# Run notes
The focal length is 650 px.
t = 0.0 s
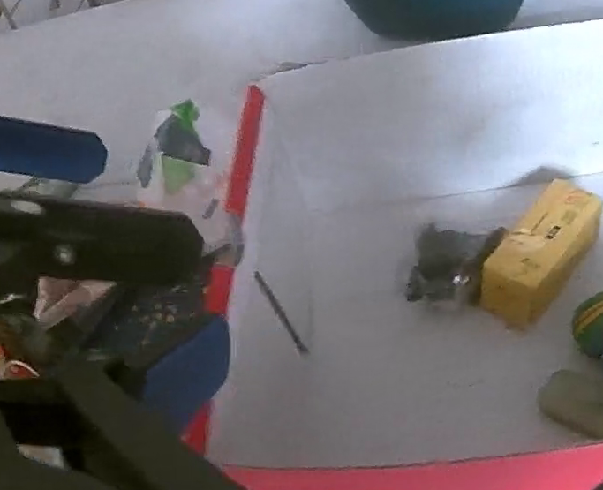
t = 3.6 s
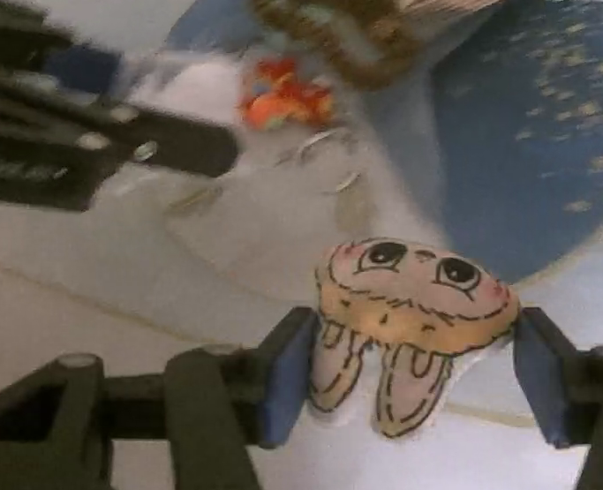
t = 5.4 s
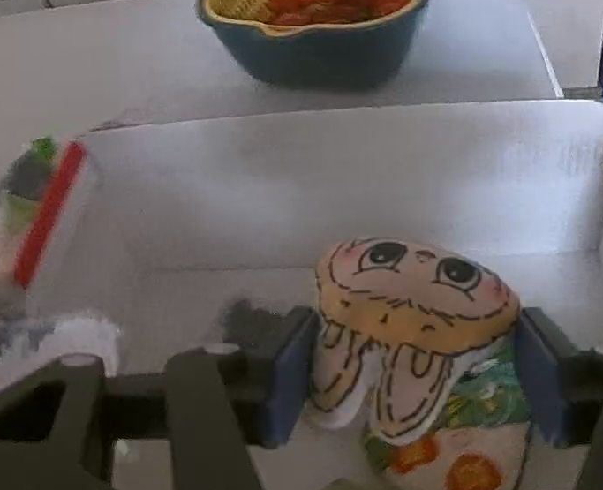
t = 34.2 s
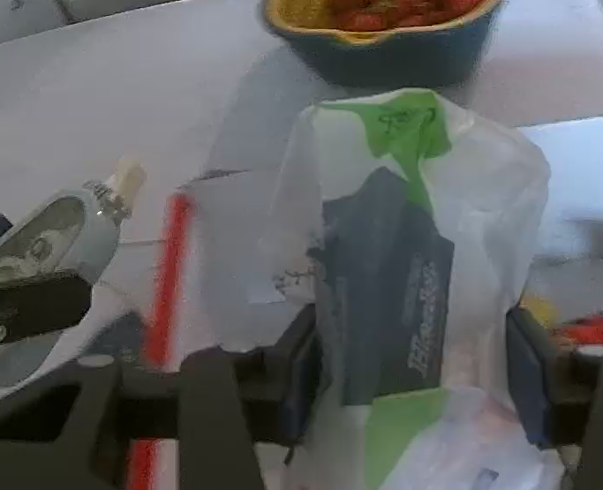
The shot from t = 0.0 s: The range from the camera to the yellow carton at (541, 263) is 311 millimetres.
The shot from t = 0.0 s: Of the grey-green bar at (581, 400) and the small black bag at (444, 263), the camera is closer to the grey-green bar.
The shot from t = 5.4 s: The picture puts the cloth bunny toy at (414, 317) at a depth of 139 millimetres.
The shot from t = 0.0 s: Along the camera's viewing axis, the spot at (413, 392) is 326 millimetres out.
